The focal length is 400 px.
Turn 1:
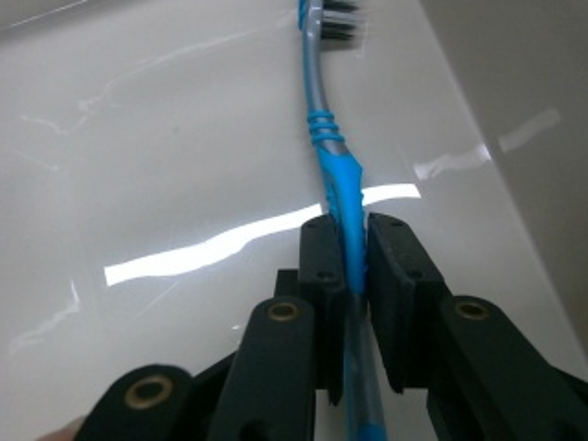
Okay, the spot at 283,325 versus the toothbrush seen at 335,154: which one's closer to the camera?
The spot at 283,325

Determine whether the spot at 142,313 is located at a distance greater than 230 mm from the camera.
No

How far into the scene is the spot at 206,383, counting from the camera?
63 mm

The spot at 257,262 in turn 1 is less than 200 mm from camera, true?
Yes

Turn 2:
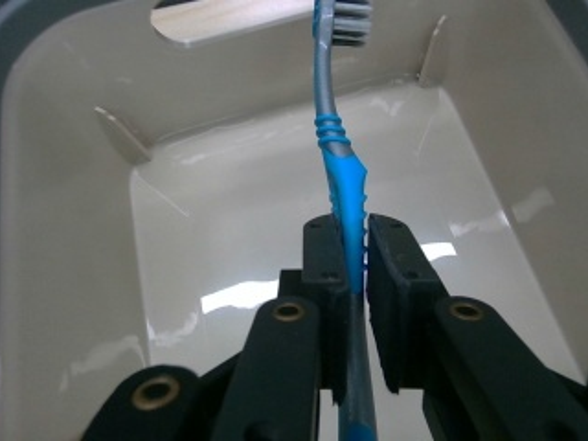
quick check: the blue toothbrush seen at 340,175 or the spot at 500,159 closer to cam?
The blue toothbrush seen at 340,175

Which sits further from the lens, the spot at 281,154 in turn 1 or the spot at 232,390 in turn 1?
The spot at 281,154 in turn 1

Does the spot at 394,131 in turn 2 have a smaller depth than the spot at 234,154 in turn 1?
No

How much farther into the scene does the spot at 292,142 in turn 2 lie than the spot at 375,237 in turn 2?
119 mm

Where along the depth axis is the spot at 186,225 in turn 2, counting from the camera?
200 mm

